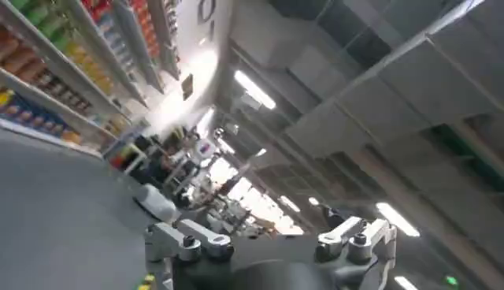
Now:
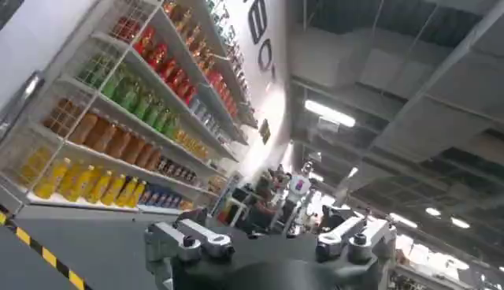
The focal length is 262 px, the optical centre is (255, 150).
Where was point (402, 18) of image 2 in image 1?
[340, 25]
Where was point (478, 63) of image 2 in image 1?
[378, 87]
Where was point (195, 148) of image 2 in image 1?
[96, 75]
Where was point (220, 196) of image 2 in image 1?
[118, 139]
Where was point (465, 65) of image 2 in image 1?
[370, 86]
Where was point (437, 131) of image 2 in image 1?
[335, 135]
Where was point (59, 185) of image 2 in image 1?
out of view
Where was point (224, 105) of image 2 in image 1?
[144, 40]
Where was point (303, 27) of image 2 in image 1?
out of view
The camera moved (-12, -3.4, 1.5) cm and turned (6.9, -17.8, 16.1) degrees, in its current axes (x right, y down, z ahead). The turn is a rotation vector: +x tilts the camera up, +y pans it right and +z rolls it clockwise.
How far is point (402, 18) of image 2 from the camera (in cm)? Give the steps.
In image 1: (340, 25)
Lens distortion: small
Corrected for the turn = (340, 25) rotated by (-6.9, 17.8, -16.1) degrees = (394, 16)
Parallax in x = 394 - 402 = -8 px, too small to triangulate
Depth ~ 336.0 cm
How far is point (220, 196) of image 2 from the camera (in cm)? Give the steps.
In image 1: (118, 139)
Lens distortion: small
Corrected for the turn = (118, 139) rotated by (-6.9, 17.8, -16.1) degrees = (214, 194)
Parallax in x = 214 - 220 = -6 px, too small to triangulate
Depth ~ 439.0 cm
